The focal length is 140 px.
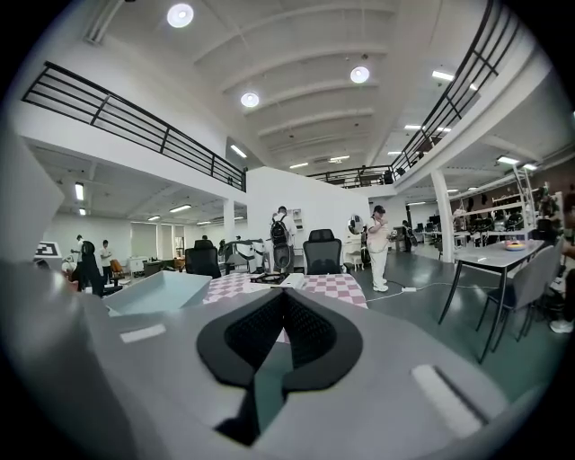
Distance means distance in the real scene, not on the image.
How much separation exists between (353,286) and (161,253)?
8834mm

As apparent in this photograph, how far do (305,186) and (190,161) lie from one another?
3429mm

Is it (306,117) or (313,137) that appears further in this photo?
(313,137)

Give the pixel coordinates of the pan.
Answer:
[159, 293]

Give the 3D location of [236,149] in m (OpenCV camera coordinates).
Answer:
(-2.346, -3.704, 5.874)

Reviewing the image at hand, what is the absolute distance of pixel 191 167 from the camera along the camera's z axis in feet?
9.010

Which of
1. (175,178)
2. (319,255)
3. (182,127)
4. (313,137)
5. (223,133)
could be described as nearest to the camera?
(319,255)

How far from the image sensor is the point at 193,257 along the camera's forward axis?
2.036m

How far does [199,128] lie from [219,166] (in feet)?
4.638

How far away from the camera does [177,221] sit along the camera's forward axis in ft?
20.830

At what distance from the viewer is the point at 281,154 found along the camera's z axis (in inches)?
309.26

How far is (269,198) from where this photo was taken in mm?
4519

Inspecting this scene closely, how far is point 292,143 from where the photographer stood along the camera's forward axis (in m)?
6.982

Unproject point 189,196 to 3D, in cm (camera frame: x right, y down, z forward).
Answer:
(-314.8, -97.5, 386.4)

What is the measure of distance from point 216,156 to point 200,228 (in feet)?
16.099

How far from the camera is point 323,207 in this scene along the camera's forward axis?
3.956 metres

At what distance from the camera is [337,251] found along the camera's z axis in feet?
5.668

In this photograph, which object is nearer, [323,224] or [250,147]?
[323,224]
